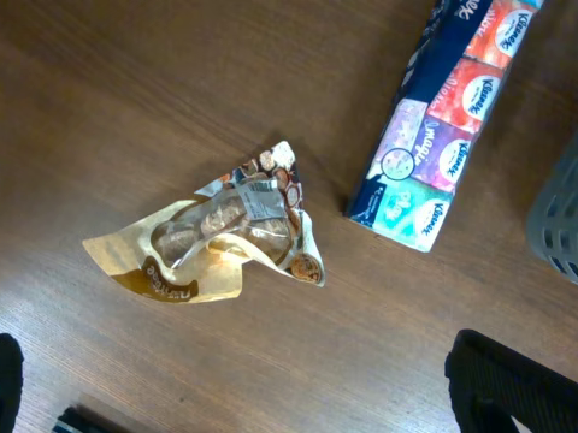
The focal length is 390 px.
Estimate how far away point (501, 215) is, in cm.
37.6
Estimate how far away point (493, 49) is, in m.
0.313
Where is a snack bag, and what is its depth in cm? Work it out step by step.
Location: (175, 256)
Edge pixels: (142, 294), (305, 212)
Size in pixels = sqrt((305 - 142)^2 + (294 - 212)^2) = 182 px
Real size: about 16.3 cm
Depth = focal length * real size / size in pixels = 390 * 16.3 / 182 = 34.9 cm
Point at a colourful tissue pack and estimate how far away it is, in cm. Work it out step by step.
Location: (475, 31)
Edge pixels: (399, 89), (482, 127)
Size in pixels = sqrt((482 - 399)^2 + (127 - 89)^2) = 91 px
Real size: about 7.4 cm
Depth = focal length * real size / size in pixels = 390 * 7.4 / 91 = 31.7 cm
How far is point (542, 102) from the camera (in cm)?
36.8
